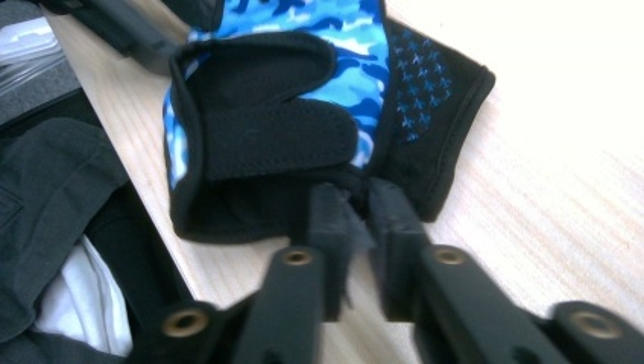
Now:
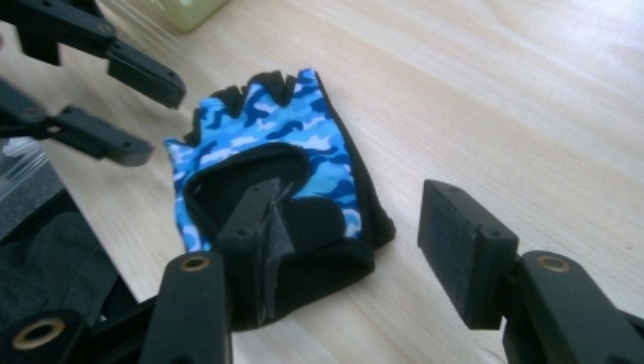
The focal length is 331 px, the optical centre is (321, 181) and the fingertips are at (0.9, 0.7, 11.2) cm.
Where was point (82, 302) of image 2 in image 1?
[64, 216]
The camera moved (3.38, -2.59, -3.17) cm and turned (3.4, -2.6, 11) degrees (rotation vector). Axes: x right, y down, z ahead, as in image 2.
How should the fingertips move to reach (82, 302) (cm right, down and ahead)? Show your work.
Same point in image 1: (64, 216)
Lens distortion: small
With the camera's turn undone = (64, 216) rotated by (-3.4, 2.6, -11) degrees = (97, 281)
Parallax in y = 281 - 302 = -21 px
Pixels from centre = 281 - 181 = 100 px
Depth = (focal length * move down - pixels from centre * move ahead) / parallax = (331 * (-2.59) - 100 * (-3.17)) / (-21) = (-857.29 - (-317)) / (-21) = -540.29 / (-21) = 25.7 cm
Right of the camera ~ -18.7 cm
Down from the camera ~ 9.5 cm
Offset = (right, down, depth) - fingertips = (-18.7, 9.5, 25.7) - (0.9, 0.7, 11.2) = (-19.6, 8.8, 14.5) cm
Between the fingers? no
